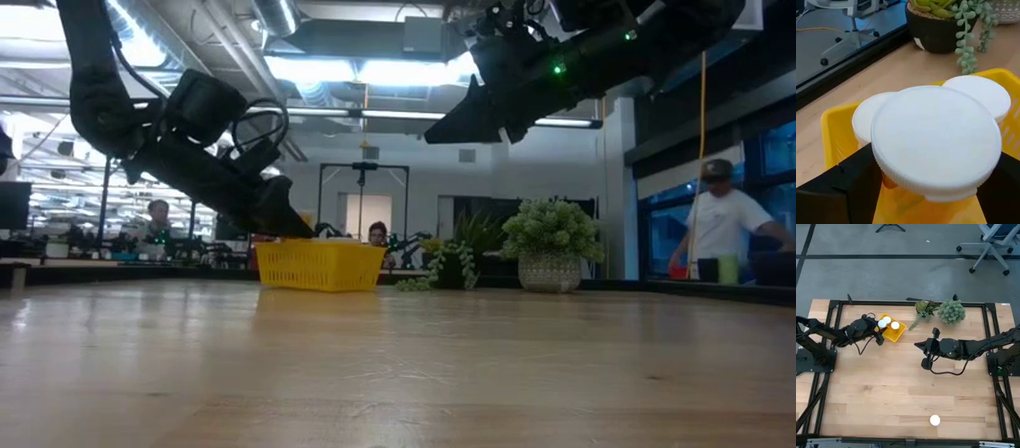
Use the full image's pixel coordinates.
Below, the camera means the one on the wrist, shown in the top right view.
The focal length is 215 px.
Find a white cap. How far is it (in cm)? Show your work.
Pixel: (937, 141)
Opposite edges: (877, 111), (992, 171)
Size in the image = √((992 − 877)² + (171 − 111)²) = 130 px
Actual size ≈ 4.2 cm
Depth = focal length × actual size / size in the image = 215 × 4.2 / 130 = 6.9 cm
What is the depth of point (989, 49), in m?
0.314
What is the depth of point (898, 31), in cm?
32.8
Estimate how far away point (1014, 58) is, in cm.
29.4
